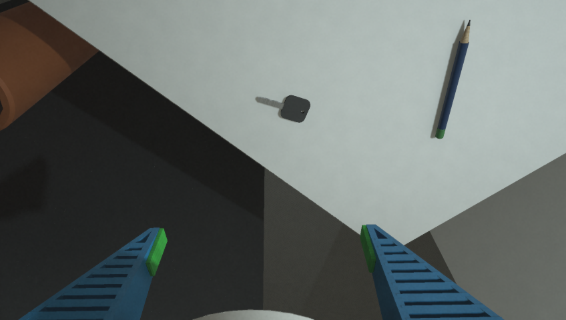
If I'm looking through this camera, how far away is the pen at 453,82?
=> 32.7 centimetres.
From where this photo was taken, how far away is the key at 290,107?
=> 34.3 centimetres.
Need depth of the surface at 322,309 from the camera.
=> 188.4 centimetres.
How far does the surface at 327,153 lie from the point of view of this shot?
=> 38.4 centimetres.
